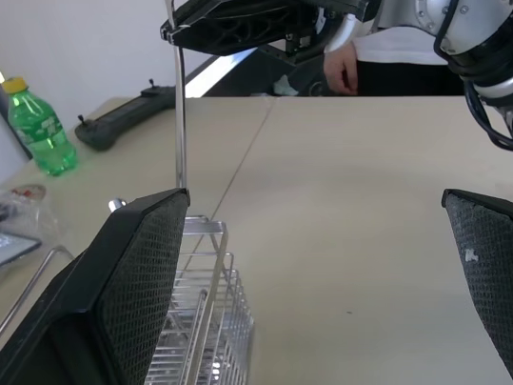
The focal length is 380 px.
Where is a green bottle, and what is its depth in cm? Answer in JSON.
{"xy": [40, 129], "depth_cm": 56.6}
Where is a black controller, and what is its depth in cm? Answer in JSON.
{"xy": [129, 118], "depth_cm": 69.2}
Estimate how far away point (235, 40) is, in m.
0.215
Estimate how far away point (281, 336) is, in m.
0.328
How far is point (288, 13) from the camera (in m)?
0.227
